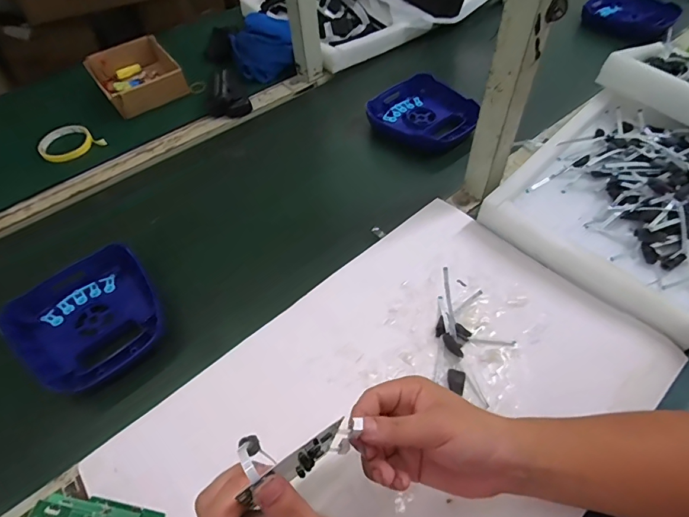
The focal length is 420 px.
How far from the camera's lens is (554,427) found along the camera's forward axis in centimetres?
35.4

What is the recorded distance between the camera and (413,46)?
3.246 feet

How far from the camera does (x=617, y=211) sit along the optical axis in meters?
0.550

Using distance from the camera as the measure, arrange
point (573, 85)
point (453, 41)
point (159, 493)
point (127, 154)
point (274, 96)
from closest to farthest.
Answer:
1. point (159, 493)
2. point (127, 154)
3. point (274, 96)
4. point (453, 41)
5. point (573, 85)

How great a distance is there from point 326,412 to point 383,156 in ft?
1.540

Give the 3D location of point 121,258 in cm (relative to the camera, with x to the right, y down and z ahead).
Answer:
(-29.7, 0.0, 56.8)

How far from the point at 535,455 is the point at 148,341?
42.2 centimetres

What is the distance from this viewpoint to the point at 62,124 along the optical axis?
0.766 meters

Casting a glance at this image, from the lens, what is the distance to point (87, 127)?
771 millimetres

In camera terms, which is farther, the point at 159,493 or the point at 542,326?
the point at 542,326

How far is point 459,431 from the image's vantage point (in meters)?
0.319

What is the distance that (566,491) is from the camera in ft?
1.112

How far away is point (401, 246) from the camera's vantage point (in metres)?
0.570

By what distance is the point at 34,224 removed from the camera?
65.5 centimetres

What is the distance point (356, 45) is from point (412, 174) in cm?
31.7

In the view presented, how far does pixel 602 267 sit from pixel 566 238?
0.182 feet

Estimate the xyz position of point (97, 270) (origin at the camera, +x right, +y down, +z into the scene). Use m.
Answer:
(-0.337, 0.016, 0.584)

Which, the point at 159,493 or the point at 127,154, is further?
the point at 127,154

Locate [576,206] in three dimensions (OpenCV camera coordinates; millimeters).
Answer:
(318, -72, 564)

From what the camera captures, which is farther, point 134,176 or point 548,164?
point 134,176

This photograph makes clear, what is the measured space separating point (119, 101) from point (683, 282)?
2.996 feet

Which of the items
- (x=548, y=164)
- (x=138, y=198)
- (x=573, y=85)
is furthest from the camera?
(x=573, y=85)

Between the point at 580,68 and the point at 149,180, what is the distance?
103.1 centimetres
